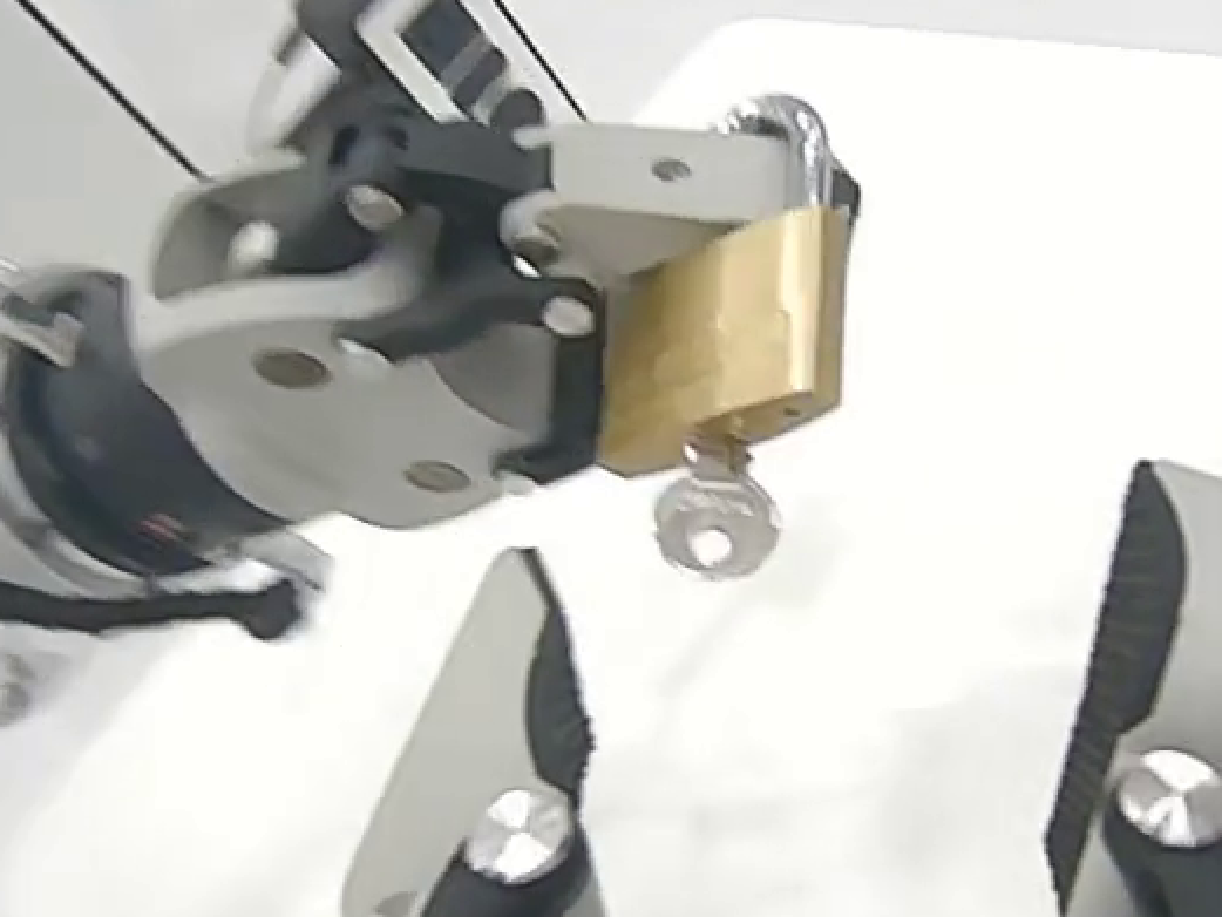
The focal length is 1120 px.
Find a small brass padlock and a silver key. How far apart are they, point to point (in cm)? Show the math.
Small brass padlock: pixel (737, 343), depth ≈ 17.3 cm
Silver key: pixel (711, 517), depth ≈ 19.4 cm
Difference across the image ≈ 2.7 cm
Depth difference = 19.4 - 17.3 = 2.1 cm
Total distance = √(difference across the image² + depth difference²) = √(2.7² + 2.1²) = 3.4 cm
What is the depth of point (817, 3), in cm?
208.7
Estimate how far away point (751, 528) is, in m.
0.20
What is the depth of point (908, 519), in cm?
39.1
